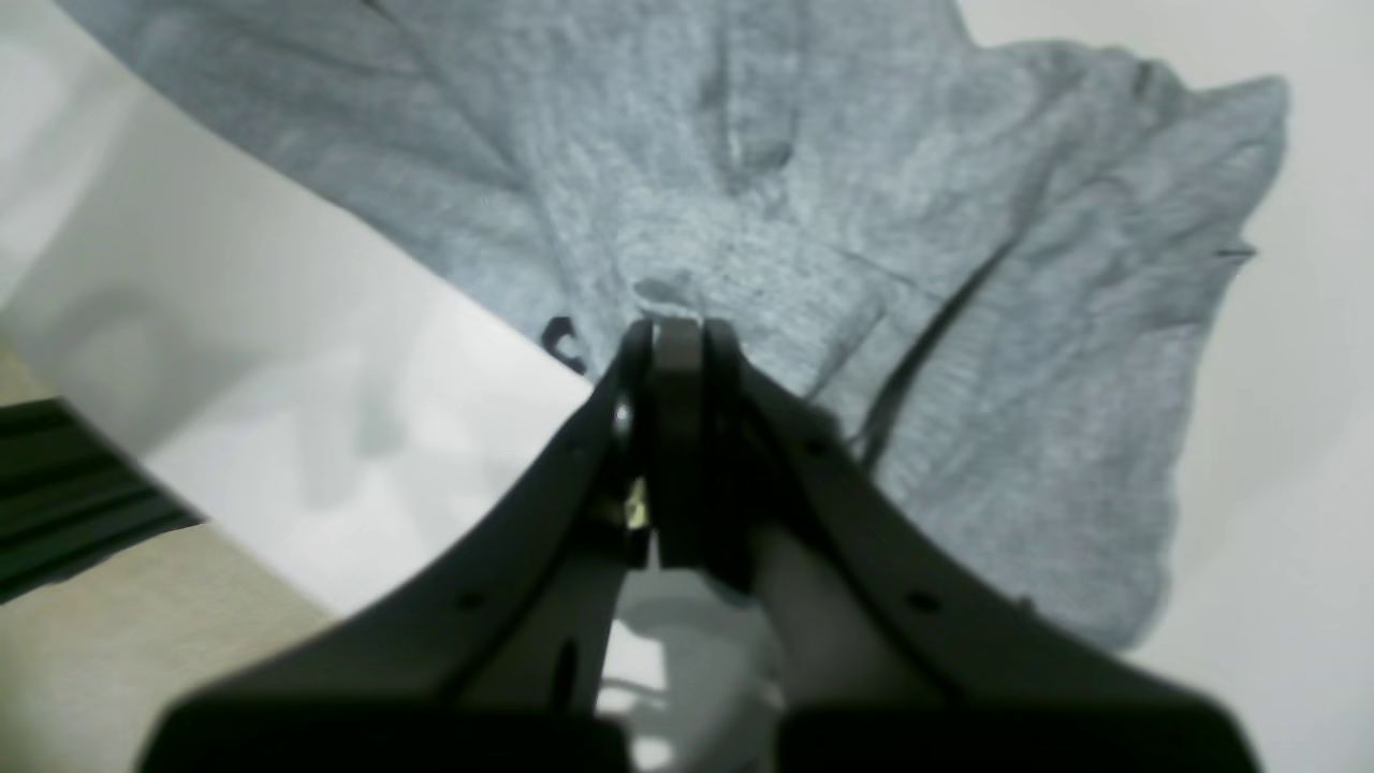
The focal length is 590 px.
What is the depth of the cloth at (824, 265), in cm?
21.1
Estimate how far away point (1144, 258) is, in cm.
20.3
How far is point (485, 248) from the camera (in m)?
0.211
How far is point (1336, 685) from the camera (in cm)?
22.5
